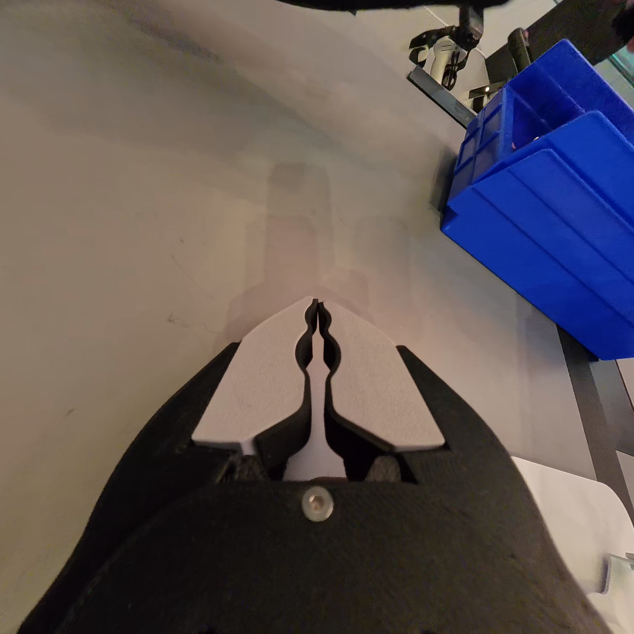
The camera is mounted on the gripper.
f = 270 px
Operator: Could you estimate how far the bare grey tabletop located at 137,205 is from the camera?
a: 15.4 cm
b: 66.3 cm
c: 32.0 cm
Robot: a
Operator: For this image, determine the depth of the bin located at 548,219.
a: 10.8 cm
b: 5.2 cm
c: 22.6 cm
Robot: c
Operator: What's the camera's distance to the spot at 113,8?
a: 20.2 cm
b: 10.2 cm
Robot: a
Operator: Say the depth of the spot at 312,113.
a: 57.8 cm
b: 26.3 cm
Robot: b
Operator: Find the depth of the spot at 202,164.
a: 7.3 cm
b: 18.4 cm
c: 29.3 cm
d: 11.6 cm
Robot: b
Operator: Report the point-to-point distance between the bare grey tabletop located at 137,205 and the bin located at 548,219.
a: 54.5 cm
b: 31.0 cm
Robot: b
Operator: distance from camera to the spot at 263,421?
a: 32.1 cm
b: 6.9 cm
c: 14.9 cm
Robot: b
